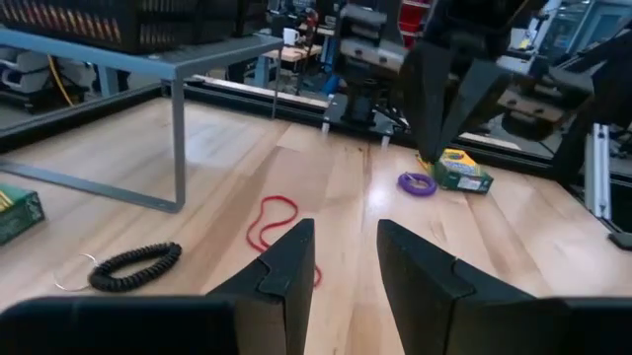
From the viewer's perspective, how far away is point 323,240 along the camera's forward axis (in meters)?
0.30

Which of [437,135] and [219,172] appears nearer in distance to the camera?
[437,135]

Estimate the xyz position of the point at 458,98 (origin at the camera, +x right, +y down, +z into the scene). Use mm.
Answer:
(94, -55, 213)

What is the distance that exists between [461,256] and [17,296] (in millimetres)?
353

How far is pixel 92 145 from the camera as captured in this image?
38.5 cm

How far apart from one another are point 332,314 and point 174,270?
0.12 m

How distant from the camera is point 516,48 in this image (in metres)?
3.33

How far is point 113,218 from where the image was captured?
0.28m

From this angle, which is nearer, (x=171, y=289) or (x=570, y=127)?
(x=171, y=289)

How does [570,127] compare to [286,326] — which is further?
[570,127]

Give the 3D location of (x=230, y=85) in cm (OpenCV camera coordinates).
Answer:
(-18.2, -19.6, 65.8)

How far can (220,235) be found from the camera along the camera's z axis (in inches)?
11.25

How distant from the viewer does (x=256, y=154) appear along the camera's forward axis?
0.44m

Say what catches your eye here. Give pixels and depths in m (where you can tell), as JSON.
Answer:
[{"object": "red band", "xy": [276, 222]}, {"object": "black coil", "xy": [133, 265], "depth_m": 0.236}]

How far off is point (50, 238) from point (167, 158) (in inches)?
6.34

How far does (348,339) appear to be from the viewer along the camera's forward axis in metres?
0.21

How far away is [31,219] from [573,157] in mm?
712

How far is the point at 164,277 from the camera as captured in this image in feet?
0.77
